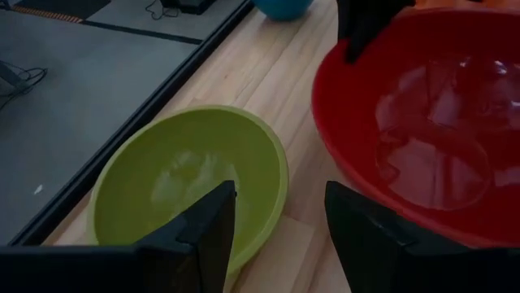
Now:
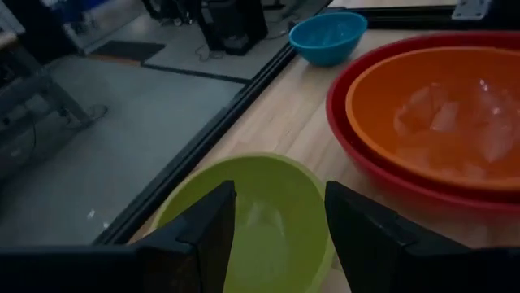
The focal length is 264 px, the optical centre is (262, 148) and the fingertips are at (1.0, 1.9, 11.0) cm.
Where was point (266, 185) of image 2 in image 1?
[221, 138]
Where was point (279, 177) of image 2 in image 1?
[234, 129]
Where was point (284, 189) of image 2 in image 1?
[240, 141]
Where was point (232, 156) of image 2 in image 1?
[189, 109]
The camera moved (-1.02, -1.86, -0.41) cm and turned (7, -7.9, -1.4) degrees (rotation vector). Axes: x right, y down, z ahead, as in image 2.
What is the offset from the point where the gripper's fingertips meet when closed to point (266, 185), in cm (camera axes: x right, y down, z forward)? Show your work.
Match in image 1: (221, 138)
Lens distortion: small
Without the rotation = (221, 138) rotated by (-7, 7.9, 1.4) degrees = (258, 170)
Shift in y = 170 - 185 = -15 px
Pixels from centre = 170 - 148 = 22 px
Depth = (focal length · move down - pixels from centre · move ahead) / shift = (264 · (-1.86) - 22 · (-0.41)) / (-15) = (-491.04 - (-9.02)) / (-15) = -482.02 / (-15) = 32.1 cm
Right of the camera = (x - centre x) · depth / focal length = (266 - 262) · 32.1 / 264 = 0.5 cm
Down from the camera = (y - centre y) · depth / focal length = (185 - 148) · 32.1 / 264 = 4.5 cm
From the fingertips = (right, down, depth) - fingertips = (0.5, 4.5, 32.1) - (1.0, 1.9, 11.0) = (-0.5, 2.6, 21.1) cm
Would the fingertips close on that exact spot? no
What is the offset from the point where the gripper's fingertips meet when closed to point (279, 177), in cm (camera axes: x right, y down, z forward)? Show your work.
Match in image 1: (234, 129)
Lens distortion: small
Without the rotation = (234, 129) rotated by (-7, 7.9, 1.4) degrees = (271, 161)
Shift in y = 161 - 177 = -16 px
Pixels from centre = 161 - 148 = 13 px
Depth = (focal length · move down - pixels from centre · move ahead) / shift = (264 · (-1.86) - 13 · (-0.41)) / (-16) = (-491.04 - (-5.33)) / (-16) = -485.71 / (-16) = 30.4 cm
Right of the camera = (x - centre x) · depth / focal length = (279 - 262) · 30.4 / 264 = 2.0 cm
Down from the camera = (y - centre y) · depth / focal length = (177 - 148) · 30.4 / 264 = 3.3 cm
From the fingertips = (right, down, depth) - fingertips = (2.0, 3.3, 30.4) - (1.0, 1.9, 11.0) = (1.0, 1.4, 19.4) cm
Would the fingertips close on that exact spot? no
